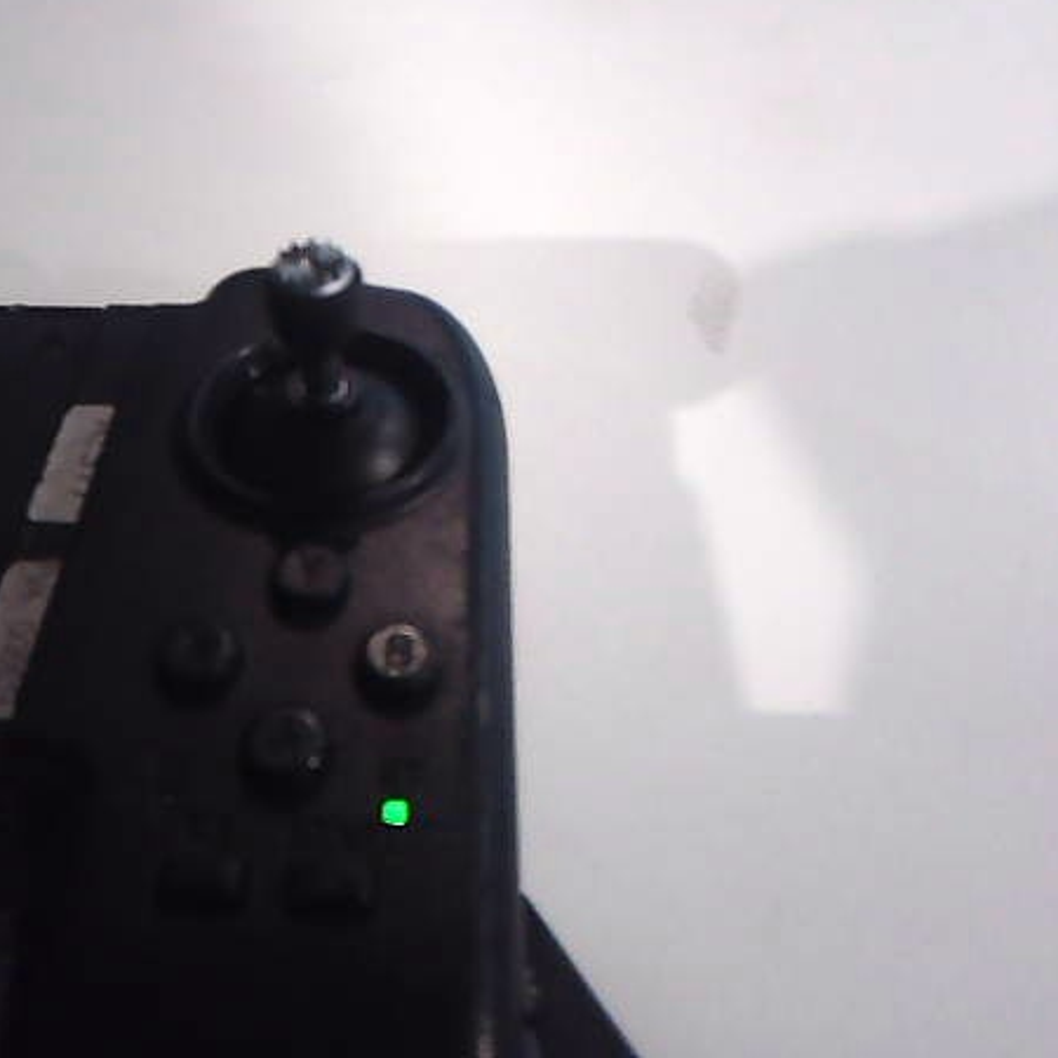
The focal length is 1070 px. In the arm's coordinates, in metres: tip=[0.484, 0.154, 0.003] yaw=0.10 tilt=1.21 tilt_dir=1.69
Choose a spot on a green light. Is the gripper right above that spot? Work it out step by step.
Green light: pixel (391, 814)
Spot straight below the gripper: (280, 906)
Error right in the image ≈ 0.010 m
Error up in the image ≈ 0.004 m
Image right, in the arm's axes = (cos(yaw), sin(yaw)) = (cos(0.10), sin(0.10)) = (0.995, 0.100)
Image up, in the arm's axes = (-sin(yaw), cos(yaw)) = (-0.100, 0.995)
Move = error right × image right + error up × image up = 0.010 × (0.995, 0.100) + 0.004 × (-0.100, 0.995) = (0.010, 0.005) m
Goal = tip + move = (0.484, 0.154) + (0.010, 0.005) = (0.494, 0.159) m
Length of the move = √(0.010² + 0.005²) = 0.011 m
Lined up (within 0.02 m)? 0.011 < 0.02, so yes
